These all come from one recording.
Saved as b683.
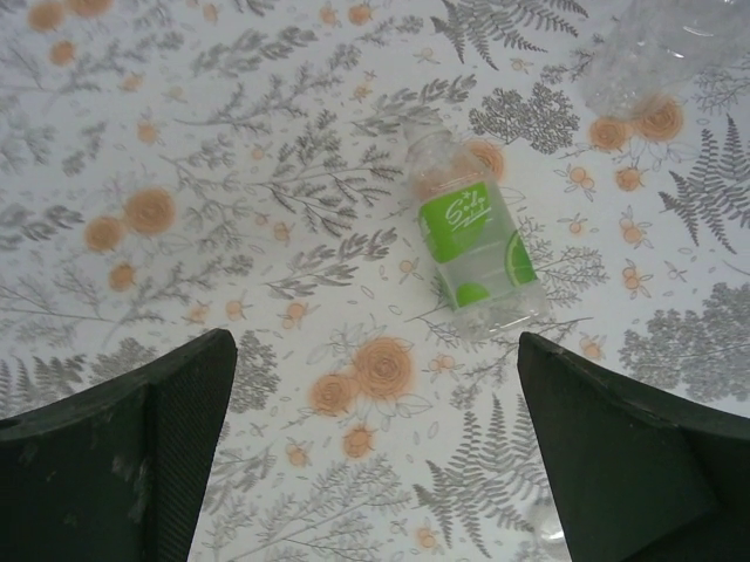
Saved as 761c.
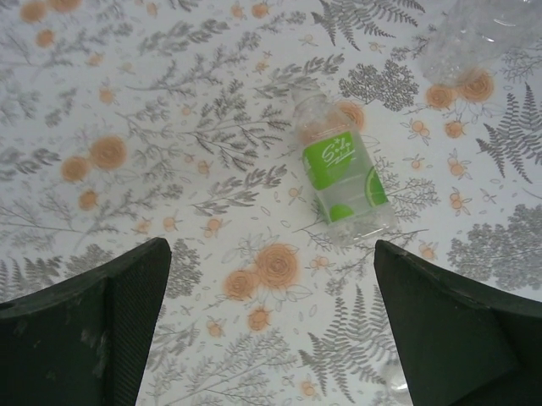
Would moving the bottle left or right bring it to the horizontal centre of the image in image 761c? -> left
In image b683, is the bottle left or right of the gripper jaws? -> right
